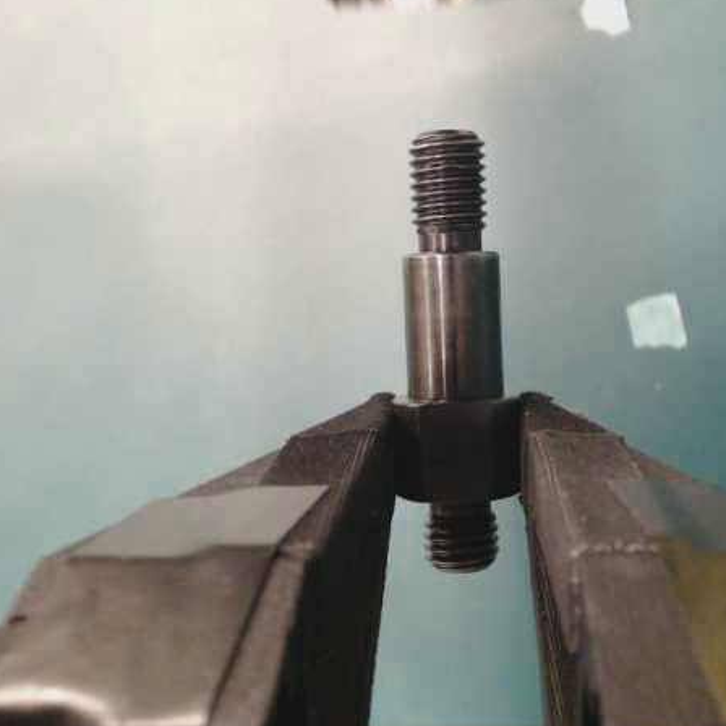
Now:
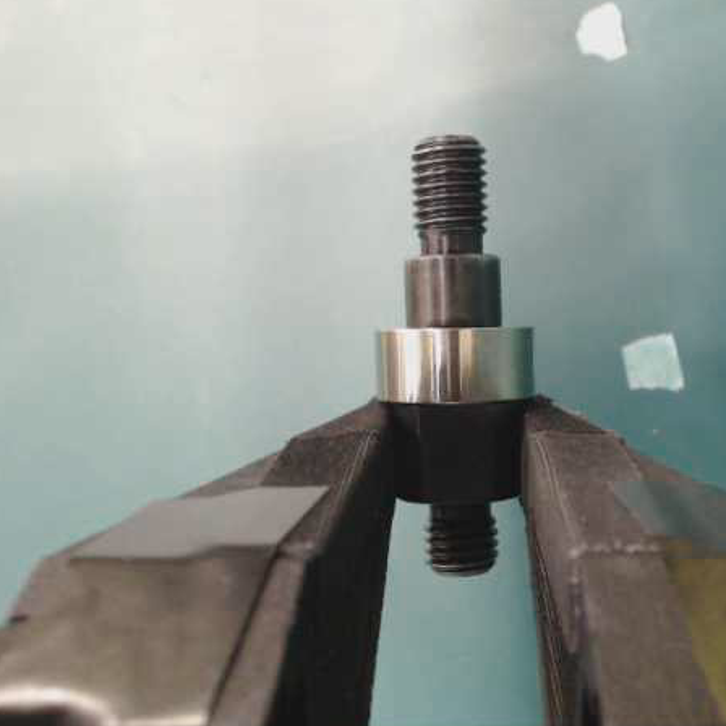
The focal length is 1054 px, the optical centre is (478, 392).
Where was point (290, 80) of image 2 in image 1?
[302, 57]
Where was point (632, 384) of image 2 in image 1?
[636, 342]
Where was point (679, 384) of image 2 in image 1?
[682, 342]
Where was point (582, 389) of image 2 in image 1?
[587, 350]
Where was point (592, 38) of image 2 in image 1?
[595, 13]
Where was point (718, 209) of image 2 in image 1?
[719, 176]
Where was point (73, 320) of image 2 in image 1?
[92, 290]
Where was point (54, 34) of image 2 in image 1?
[72, 17]
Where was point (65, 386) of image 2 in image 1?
[84, 353]
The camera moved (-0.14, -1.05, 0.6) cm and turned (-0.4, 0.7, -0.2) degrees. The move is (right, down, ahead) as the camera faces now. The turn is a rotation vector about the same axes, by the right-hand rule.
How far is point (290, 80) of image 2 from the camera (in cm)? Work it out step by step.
In image 1: (302, 57)
Lens distortion: small
Corrected for the turn = (302, 57) rotated by (0.4, -0.7, 0.2) degrees = (290, 48)
Shift in y = 48 - 80 = -32 px
Pixels from centre = 48 - 392 = -344 px
Depth = (focal length * move down - pixels from centre * move ahead) / shift = (1054 * (-1.05) - (-344) * 0.6) / (-32) = (-1106.7 - (-206.4)) / (-32) = -900.3 / (-32) = 28.1 cm
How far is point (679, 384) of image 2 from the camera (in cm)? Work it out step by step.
In image 1: (682, 342)
Lens distortion: small
Corrected for the turn = (682, 342) rotated by (0.4, -0.7, 0.2) degrees = (669, 335)
Shift in y = 335 - 384 = -49 px
Pixels from centre = 335 - 392 = -57 px
Depth = (focal length * move down - pixels from centre * move ahead) / shift = (1054 * (-1.05) - (-57) * 0.6) / (-49) = (-1106.7 - (-34.2)) / (-49) = -1072.5 / (-49) = 21.9 cm
